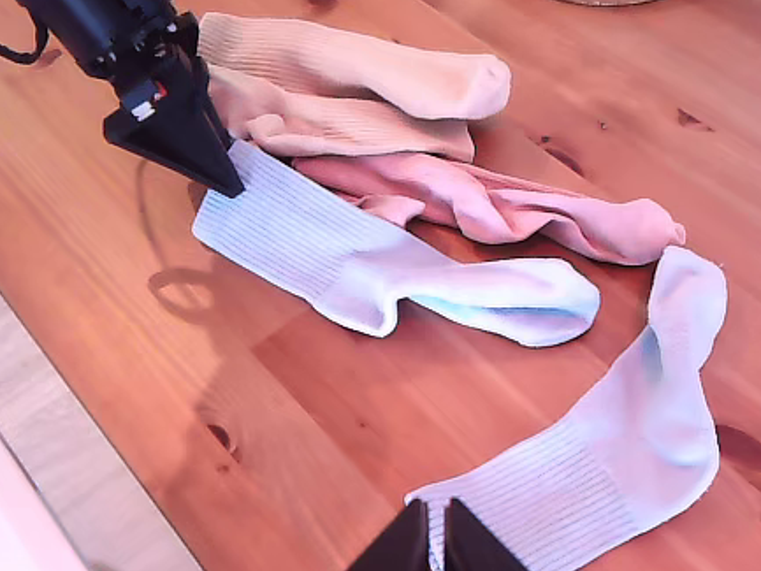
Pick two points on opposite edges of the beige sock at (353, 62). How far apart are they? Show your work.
Real span ≈ 4.1 cm
Edges: (348, 95), (359, 33)
Apparent span = sqrt((359 - 348)^2 + (95 - 33)^2) = 63 px
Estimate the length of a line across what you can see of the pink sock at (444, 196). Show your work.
Real span ≈ 23.6 cm
Edges: (295, 166), (680, 244)
Apparent span = sqrt((680 - 295)^2 + (244 - 166)^2) = 393 px
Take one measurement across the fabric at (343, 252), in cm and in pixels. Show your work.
Real span ≈ 22.9 cm
Edges: (204, 200), (571, 338)
Apparent span = sqrt((571 - 204)^2 + (338 - 200)^2) = 392 px
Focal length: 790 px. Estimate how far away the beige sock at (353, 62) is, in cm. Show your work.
Depth = focal length * real span / apparent span = 790 * 4.1 / 63 = 51.4 cm
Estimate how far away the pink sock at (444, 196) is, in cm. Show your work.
Depth = focal length * real span / apparent span = 790 * 23.6 / 393 = 47.4 cm
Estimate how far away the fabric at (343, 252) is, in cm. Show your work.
Depth = focal length * real span / apparent span = 790 * 22.9 / 392 = 46.2 cm
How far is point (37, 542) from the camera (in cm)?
37.4
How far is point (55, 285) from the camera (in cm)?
47.4
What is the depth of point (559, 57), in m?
0.567
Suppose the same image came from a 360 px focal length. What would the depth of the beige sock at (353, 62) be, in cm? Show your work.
Depth = focal length * real span / apparent span = 360 * 4.1 / 63 = 23.4 cm
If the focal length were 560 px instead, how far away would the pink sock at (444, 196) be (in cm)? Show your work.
Depth = focal length * real span / apparent span = 560 * 23.6 / 393 = 33.6 cm
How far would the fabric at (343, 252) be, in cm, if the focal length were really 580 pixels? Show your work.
Depth = focal length * real span / apparent span = 580 * 22.9 / 392 = 33.9 cm
